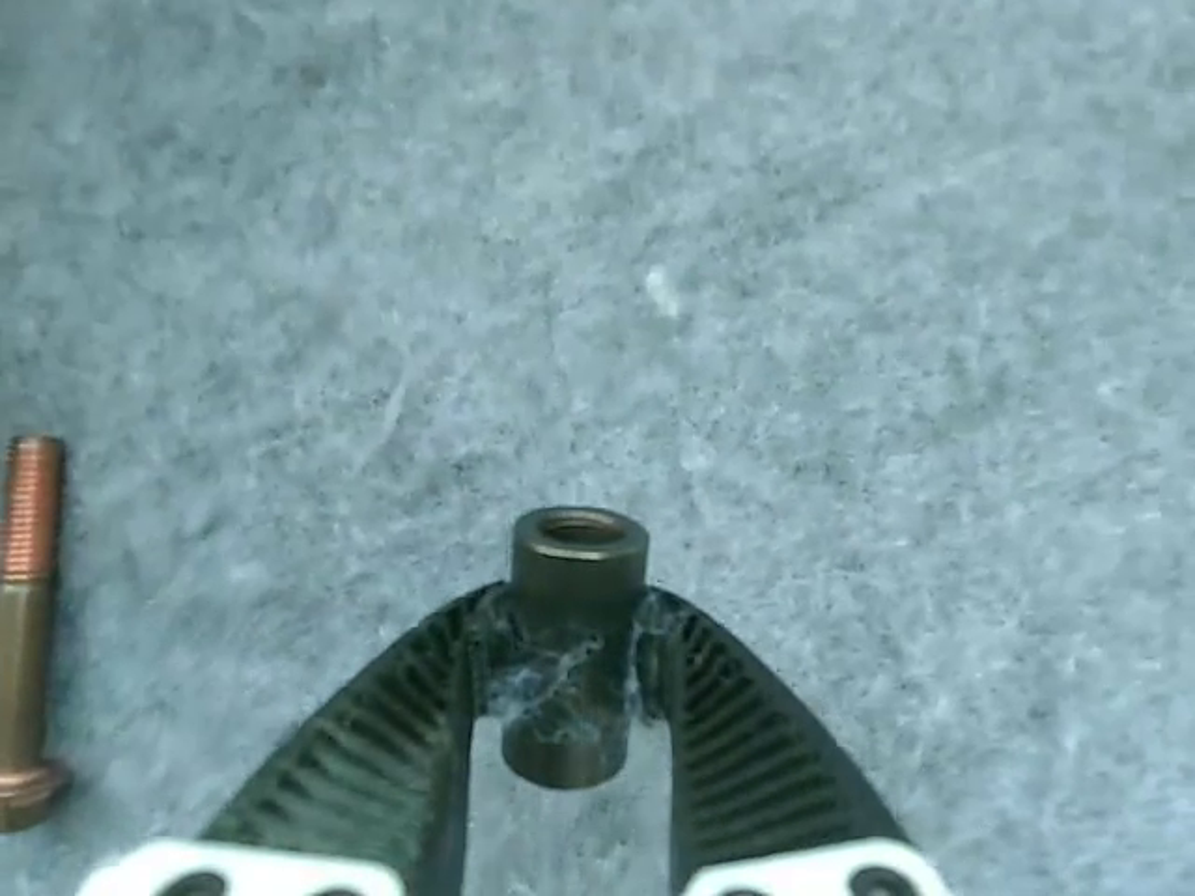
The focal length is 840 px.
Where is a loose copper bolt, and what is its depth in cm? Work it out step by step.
Position in the image: (23, 618)
Endpoints: (30, 824), (33, 436)
Size in pixels = sqrt((33 - 30)^2 + (824 - 436)^2) = 388 px
Real size: about 7.5 cm
Depth = focal length * real size / size in pixels = 840 * 7.5 / 388 = 16.2 cm
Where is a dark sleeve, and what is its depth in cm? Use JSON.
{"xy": [581, 562], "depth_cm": 10.5}
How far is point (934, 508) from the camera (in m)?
0.148
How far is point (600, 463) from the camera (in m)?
0.155
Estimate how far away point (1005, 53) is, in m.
0.144
